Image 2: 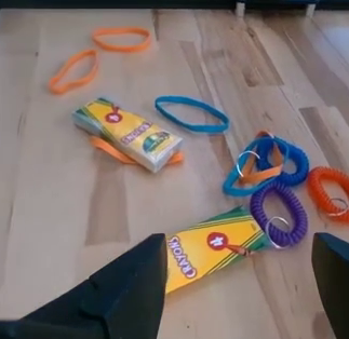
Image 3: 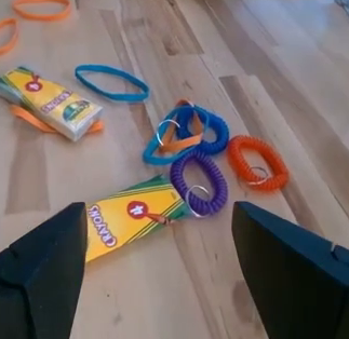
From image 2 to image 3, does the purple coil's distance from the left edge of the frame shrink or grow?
Shrink.

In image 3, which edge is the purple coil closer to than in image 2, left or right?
Left.

